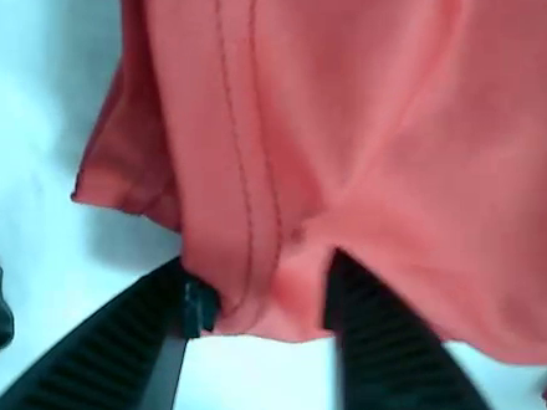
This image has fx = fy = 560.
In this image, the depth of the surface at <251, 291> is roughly 13 cm.
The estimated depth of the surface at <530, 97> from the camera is 13 cm.
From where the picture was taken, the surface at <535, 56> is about 13 cm away.
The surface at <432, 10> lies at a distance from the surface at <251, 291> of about 7 cm.
